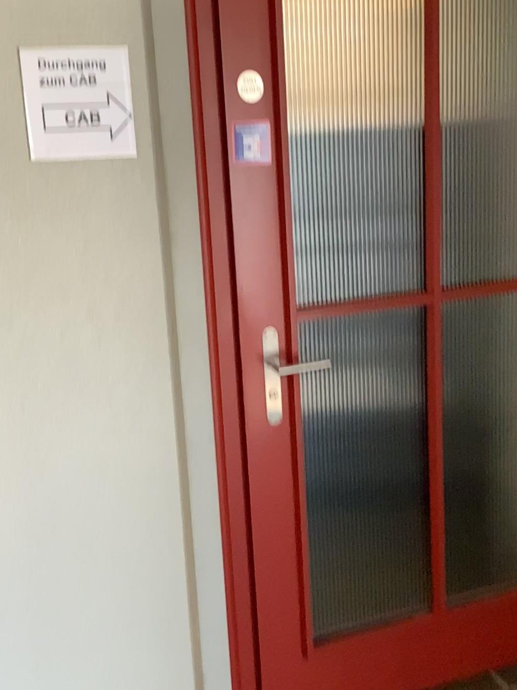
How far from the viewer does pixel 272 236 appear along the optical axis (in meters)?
2.02

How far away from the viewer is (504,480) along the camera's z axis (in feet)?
8.84

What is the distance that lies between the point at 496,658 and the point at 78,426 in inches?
55.7

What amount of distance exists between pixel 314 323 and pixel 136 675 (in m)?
0.93

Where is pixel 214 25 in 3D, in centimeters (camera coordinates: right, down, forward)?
(-9, -69, 189)

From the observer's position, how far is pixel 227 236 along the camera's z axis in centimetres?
202

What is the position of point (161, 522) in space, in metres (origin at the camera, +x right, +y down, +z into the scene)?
(-0.22, 0.40, 2.03)

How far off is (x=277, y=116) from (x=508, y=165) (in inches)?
34.9

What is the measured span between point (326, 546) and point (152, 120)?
3.80 ft

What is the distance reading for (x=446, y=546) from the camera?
7.82 feet

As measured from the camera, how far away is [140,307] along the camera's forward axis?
74.6 inches

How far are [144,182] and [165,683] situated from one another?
118cm

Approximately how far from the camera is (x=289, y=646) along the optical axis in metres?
2.27

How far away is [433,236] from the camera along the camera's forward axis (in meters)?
2.20

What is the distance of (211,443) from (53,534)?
41 cm

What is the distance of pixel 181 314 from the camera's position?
1.95 metres

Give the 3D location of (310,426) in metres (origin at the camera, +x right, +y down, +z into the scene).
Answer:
(0.13, 0.20, 2.17)

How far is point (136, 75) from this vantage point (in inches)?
70.1
